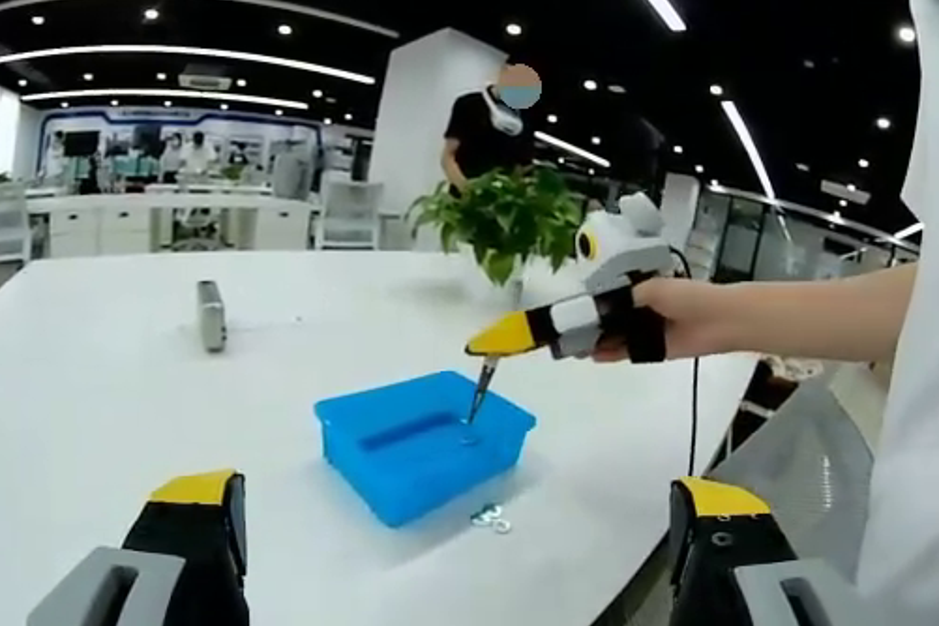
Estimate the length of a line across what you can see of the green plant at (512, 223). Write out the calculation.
Real size ≈ 32.7 cm
Endpoints: (440, 242), (580, 206)
Apparent size = √((580 - 440)² + (242 - 206)²) = 145 px
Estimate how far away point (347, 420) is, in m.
0.33
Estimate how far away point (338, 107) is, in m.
5.17
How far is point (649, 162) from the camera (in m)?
1.93
